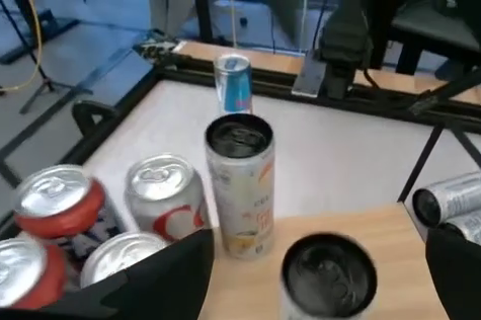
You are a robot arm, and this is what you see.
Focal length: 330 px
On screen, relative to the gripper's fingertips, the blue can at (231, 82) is higher.
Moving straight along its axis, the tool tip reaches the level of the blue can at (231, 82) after 39.3 cm.
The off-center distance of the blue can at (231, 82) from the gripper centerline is 9.2 cm to the left.
